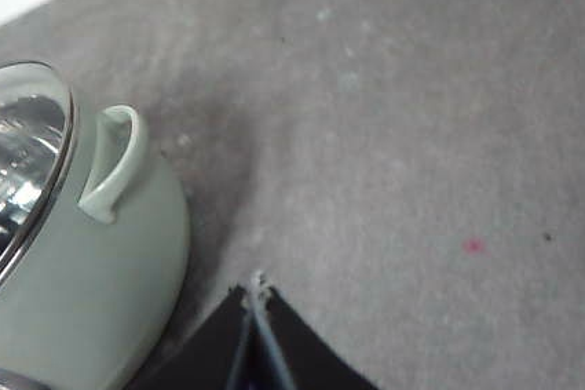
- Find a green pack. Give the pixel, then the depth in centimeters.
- not visible
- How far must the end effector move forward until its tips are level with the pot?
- roughly 18.3 cm
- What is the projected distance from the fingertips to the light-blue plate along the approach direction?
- not visible
